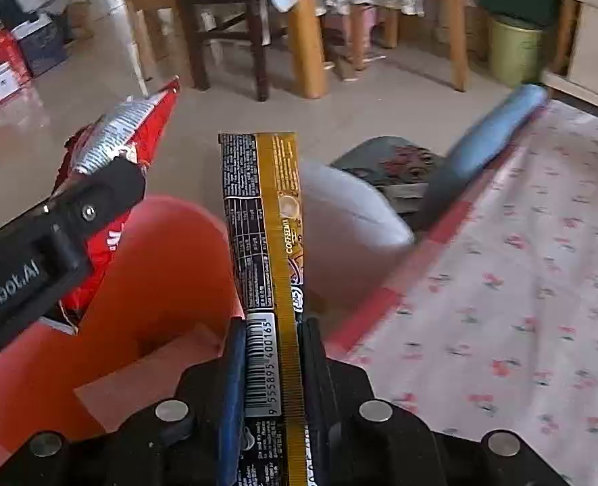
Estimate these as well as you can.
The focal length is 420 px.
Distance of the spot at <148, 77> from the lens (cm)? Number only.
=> 179.4
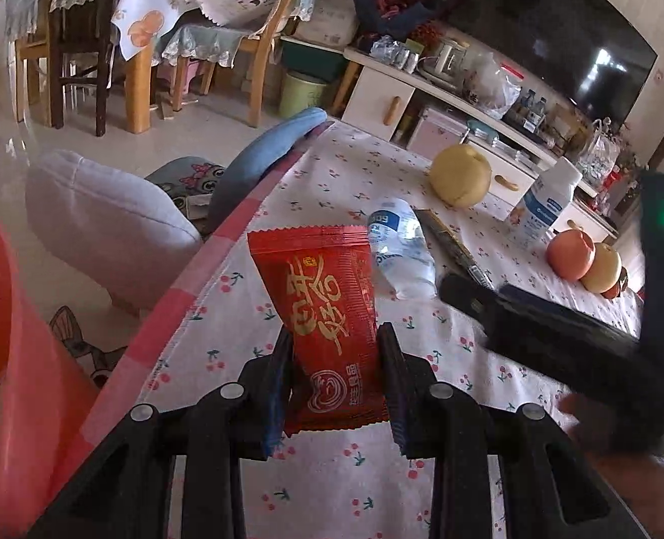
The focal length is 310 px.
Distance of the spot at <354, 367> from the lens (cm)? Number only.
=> 10.0
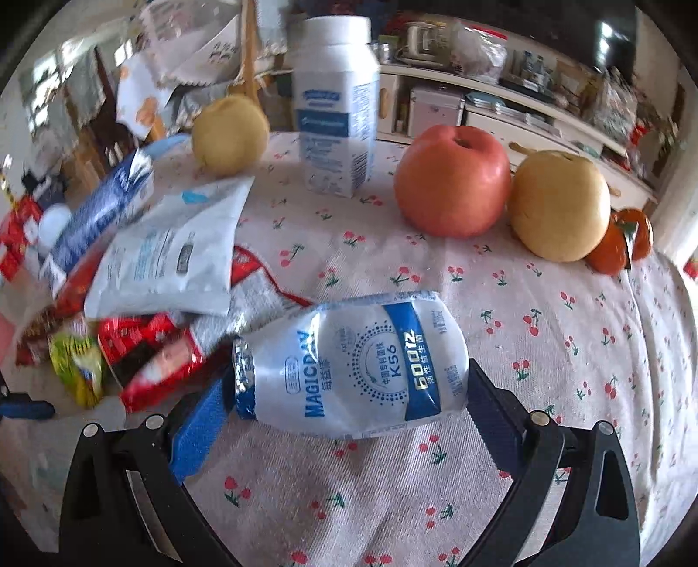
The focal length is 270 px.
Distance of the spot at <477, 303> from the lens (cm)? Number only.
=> 13.4
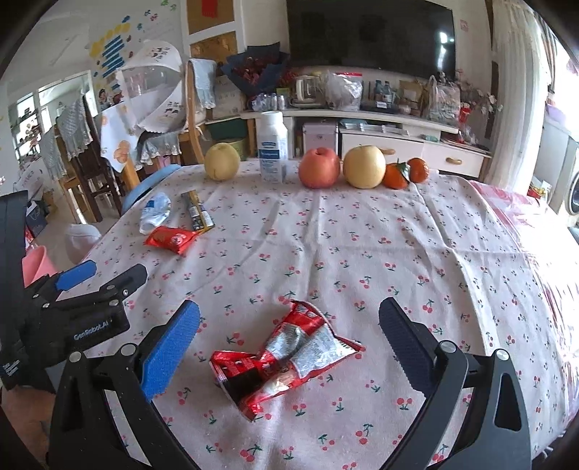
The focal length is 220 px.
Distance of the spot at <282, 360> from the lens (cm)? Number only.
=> 15.4
